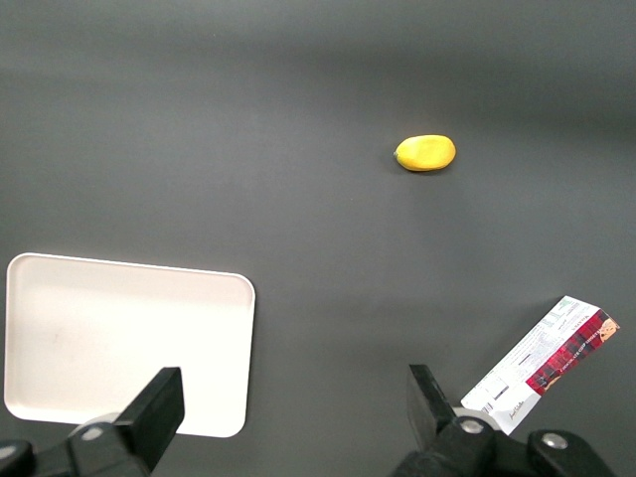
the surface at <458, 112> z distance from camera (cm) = 54.8
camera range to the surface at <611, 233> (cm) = 56.4
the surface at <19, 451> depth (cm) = 9.6
